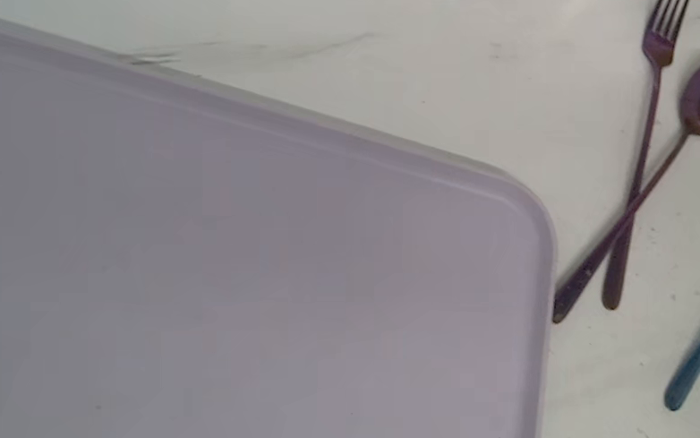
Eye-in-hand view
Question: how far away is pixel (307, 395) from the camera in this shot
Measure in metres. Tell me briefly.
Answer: Around 0.284 meters.

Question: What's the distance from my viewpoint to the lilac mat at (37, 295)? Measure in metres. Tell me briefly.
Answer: Looks like 0.275 meters.

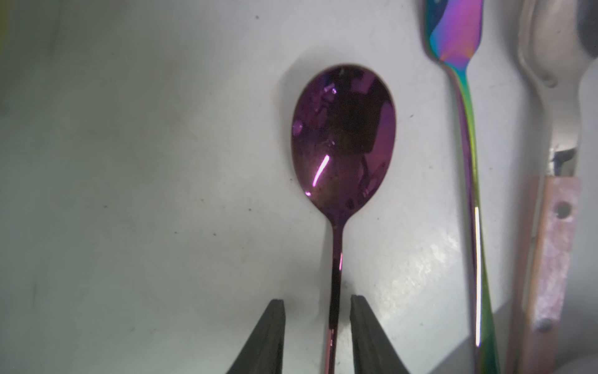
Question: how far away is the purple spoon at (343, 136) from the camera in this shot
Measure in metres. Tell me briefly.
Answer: Around 0.083 meters.

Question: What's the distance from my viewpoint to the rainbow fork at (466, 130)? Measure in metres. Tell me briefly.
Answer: Looks like 0.084 meters.

